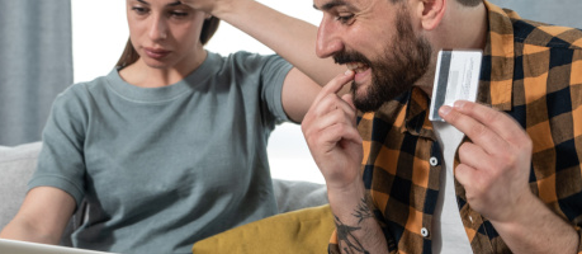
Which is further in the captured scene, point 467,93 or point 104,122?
point 104,122

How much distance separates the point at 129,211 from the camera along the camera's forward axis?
1.51m

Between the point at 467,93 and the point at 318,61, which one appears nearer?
the point at 467,93

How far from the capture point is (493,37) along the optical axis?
1170mm

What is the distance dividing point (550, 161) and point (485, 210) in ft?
0.67

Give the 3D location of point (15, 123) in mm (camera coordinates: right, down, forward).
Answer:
(-909, -10, 2430)

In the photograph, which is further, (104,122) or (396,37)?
(104,122)

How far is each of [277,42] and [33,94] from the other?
1.37m

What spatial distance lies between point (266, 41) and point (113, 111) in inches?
15.6

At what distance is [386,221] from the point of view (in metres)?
1.27

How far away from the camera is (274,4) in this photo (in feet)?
8.07

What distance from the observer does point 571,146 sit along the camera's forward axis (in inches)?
42.7

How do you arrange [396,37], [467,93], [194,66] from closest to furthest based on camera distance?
[467,93] < [396,37] < [194,66]

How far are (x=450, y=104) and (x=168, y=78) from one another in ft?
2.59

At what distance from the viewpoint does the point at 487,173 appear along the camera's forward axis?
2.98 feet

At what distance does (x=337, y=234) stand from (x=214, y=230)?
367mm

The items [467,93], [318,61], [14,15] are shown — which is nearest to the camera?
[467,93]

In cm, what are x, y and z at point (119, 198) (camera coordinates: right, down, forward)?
(-34, 14, 150)

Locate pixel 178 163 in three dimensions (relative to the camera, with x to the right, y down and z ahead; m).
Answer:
(-0.23, 0.07, 1.50)

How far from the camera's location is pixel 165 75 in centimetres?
158

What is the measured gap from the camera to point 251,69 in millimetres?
1586

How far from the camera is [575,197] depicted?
1.09 metres

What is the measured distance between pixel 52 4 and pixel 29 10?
9 cm
